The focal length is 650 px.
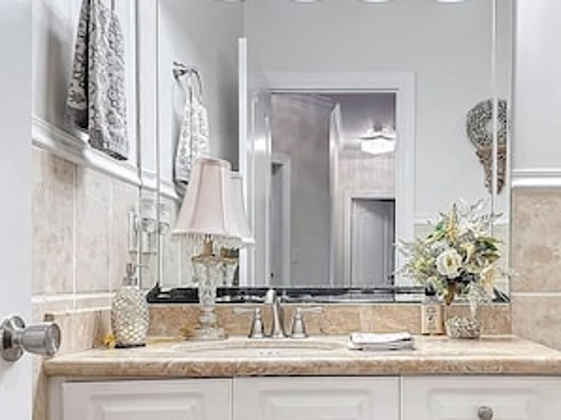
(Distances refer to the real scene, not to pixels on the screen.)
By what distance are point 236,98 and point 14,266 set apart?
1.37 m

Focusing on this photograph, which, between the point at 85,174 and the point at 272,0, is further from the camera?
the point at 272,0

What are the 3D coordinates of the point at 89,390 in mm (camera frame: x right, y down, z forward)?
(-413, 398, 1455)

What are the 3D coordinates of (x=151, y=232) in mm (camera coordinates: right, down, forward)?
(-389, 75, 2074)

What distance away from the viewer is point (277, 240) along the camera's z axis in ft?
6.75

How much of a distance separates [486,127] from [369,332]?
73 cm

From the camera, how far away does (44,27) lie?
62.3 inches

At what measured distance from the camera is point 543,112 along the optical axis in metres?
1.95

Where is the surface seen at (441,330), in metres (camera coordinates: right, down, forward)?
(0.49, 0.36, 1.89)

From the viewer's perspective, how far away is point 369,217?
6.66 feet

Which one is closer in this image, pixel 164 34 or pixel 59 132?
pixel 59 132

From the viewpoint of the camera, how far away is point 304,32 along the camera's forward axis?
210 centimetres

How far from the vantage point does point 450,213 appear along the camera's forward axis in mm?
1962

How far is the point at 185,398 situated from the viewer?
4.69 feet

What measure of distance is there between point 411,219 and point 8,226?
1385 mm

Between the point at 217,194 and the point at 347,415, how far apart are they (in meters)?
0.80

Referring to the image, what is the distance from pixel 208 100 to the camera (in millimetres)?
2147

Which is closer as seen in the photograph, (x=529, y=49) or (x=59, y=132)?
(x=59, y=132)

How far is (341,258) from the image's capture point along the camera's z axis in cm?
203

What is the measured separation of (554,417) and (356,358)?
45cm

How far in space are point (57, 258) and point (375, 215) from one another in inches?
36.7
